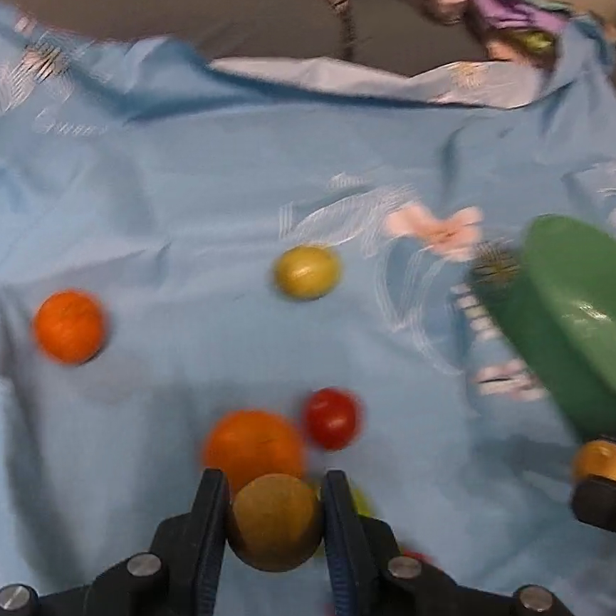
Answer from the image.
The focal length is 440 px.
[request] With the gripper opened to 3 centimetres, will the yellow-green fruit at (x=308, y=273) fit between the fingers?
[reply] no
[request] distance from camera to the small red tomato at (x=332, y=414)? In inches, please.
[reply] ~8.4 inches
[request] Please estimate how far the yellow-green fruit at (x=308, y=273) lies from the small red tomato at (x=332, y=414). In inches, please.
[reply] ~4.0 inches
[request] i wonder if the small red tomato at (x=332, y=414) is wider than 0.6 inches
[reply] yes
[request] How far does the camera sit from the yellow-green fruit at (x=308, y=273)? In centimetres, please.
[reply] ~26.9 centimetres
